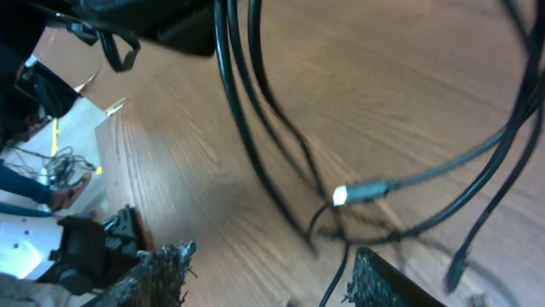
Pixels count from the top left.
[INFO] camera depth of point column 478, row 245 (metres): 0.338
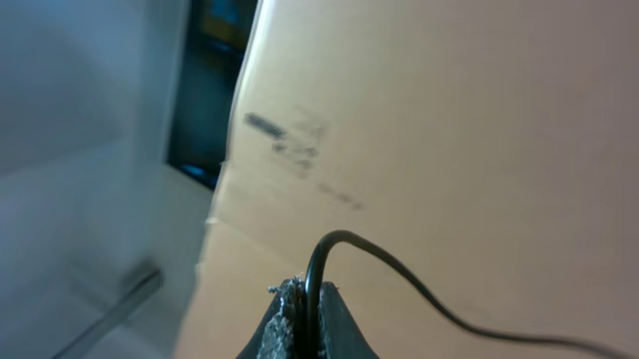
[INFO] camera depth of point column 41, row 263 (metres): 2.141
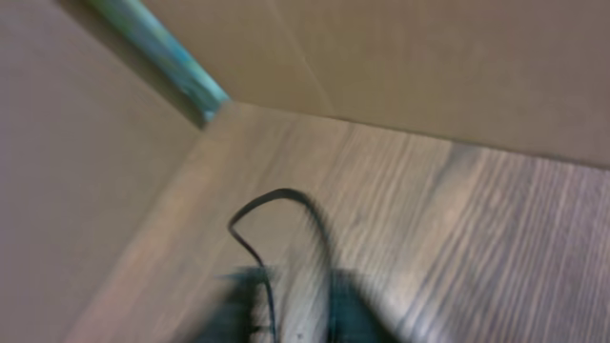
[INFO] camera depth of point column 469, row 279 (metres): 0.260
